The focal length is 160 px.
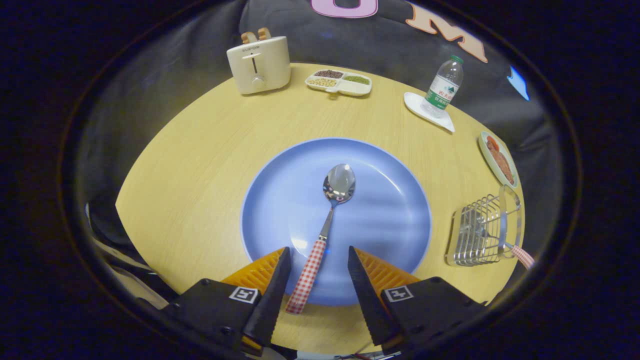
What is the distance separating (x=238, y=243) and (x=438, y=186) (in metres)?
0.30

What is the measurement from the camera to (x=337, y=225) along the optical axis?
0.18 meters

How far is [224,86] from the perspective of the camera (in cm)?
36.6

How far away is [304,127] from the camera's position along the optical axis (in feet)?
0.85

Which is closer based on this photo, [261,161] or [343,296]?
[343,296]

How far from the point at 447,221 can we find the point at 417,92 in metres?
0.46

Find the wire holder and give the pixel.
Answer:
[477,235]

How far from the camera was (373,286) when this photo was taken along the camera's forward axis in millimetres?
79

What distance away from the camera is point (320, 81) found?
0.32m

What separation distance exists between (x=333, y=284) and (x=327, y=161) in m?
0.17

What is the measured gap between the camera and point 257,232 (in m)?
0.16

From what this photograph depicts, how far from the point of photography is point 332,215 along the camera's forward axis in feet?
0.59

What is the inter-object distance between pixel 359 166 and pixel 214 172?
216 mm

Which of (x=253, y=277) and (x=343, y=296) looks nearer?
(x=253, y=277)

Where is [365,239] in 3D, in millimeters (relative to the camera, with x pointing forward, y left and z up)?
(169, -47, -68)

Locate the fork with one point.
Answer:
[523, 255]

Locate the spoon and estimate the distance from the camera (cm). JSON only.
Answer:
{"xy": [325, 232], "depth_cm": 16.0}

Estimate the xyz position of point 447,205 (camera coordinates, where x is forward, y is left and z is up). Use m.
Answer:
(0.203, -0.194, -0.034)

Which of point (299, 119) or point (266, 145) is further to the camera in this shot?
point (299, 119)

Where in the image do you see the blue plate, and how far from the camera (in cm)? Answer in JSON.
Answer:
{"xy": [389, 210], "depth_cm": 18.5}

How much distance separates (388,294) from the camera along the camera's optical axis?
0.202ft
